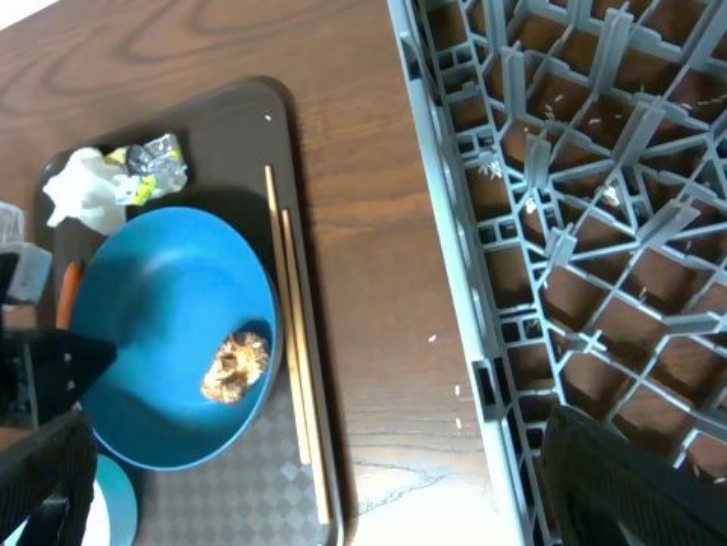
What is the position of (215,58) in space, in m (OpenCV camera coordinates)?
(-0.140, -0.203, 0.452)

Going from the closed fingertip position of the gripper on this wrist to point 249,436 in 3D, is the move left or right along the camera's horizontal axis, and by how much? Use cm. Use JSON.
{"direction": "left", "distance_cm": 8.3}

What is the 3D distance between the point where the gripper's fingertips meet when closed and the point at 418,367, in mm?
269

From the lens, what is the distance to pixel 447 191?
0.266m

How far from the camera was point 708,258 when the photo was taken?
303 mm

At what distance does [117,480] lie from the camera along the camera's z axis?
39.5 centimetres

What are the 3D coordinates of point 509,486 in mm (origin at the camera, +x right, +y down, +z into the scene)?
(68, 100, 236)

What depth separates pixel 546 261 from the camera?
0.325 m

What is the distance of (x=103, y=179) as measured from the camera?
0.432 m

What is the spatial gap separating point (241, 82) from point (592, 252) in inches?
12.49

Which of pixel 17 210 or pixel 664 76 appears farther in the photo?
pixel 17 210

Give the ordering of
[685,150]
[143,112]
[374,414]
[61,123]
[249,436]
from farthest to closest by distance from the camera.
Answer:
[61,123] > [143,112] > [249,436] > [374,414] > [685,150]

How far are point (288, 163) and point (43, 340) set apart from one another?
228 millimetres

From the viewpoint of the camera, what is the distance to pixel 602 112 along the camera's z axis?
33.2 centimetres

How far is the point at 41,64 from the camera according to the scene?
1.743 ft

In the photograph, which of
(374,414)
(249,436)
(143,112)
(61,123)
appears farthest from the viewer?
(61,123)

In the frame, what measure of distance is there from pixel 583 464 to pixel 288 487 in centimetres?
33.1

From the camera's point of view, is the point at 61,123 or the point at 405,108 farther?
the point at 61,123

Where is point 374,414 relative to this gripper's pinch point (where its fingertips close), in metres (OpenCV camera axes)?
(0.016, 0.069, 0.268)

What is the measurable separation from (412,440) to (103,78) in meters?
0.472

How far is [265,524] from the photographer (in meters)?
0.372

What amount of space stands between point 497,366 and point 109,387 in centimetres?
32.5

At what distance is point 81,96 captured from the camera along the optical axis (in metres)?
0.503

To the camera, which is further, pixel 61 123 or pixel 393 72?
pixel 61 123

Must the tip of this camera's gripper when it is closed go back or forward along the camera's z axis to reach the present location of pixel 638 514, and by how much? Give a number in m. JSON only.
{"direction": "back", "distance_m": 0.026}

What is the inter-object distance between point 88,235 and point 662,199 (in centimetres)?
48.1

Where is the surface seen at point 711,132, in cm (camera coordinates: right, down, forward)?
(20.3, -8.2, 30.3)
